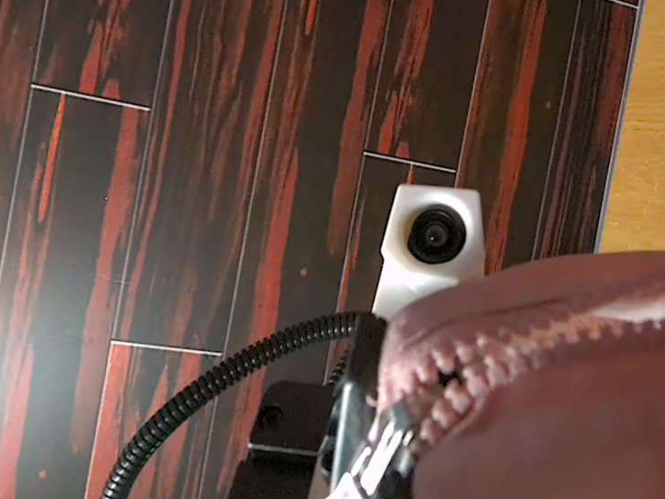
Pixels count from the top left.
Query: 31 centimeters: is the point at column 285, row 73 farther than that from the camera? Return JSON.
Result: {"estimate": true}
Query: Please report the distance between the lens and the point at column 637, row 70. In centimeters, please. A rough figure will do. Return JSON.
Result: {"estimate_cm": 59}
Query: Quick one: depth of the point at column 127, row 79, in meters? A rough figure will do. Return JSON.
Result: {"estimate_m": 0.63}
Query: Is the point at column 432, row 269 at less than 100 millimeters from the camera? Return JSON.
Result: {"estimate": false}
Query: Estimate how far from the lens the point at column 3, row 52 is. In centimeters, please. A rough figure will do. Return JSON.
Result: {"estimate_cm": 62}
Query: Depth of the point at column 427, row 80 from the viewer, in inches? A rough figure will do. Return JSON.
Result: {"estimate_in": 26}
